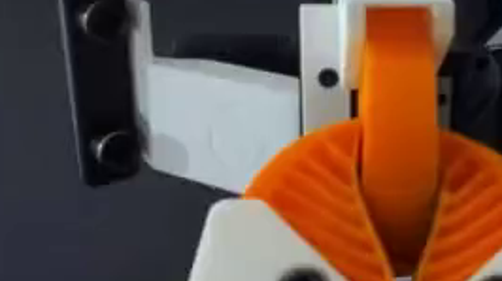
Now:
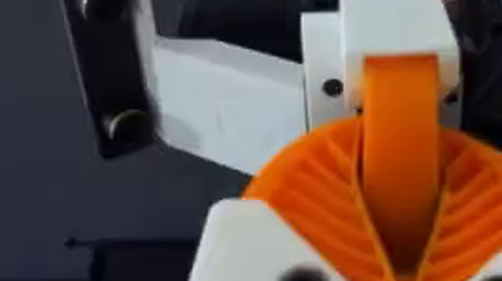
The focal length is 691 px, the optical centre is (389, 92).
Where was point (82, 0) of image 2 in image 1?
[83, 16]
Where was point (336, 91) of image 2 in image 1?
[332, 83]
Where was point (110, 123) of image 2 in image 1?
[98, 145]
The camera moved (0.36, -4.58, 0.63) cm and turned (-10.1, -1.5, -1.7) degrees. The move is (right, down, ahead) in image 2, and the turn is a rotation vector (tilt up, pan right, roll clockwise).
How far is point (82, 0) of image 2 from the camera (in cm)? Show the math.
Match in image 1: (83, 16)
Lens distortion: small
Without the rotation = (83, 16) rotated by (10.1, 1.5, 1.7) degrees = (98, -119)
Shift in y = -119 − 0 = -119 px
Pixels from centre = -119 − 92 = -211 px
Depth = (focal length × move down − pixels from centre × move ahead) ÷ shift = (691 × (-4.58) − (-211) × 0.63) ÷ (-119) = (-3164.78 − (-132.93)) ÷ (-119) = -3031.85 ÷ (-119) = 25.5 cm
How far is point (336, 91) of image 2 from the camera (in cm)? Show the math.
Match in image 1: (332, 83)
Lens distortion: small
Without the rotation = (332, 83) rotated by (10.1, 1.5, 1.7) degrees = (351, -42)
Shift in y = -42 − 91 = -133 px
Pixels from centre = -42 − 92 = -134 px
Depth = (focal length × move down − pixels from centre × move ahead) ÷ shift = (691 × (-4.58) − (-134) × 0.63) ÷ (-133) = (-3164.78 − (-84.42)) ÷ (-133) = -3080.36 ÷ (-133) = 23.2 cm
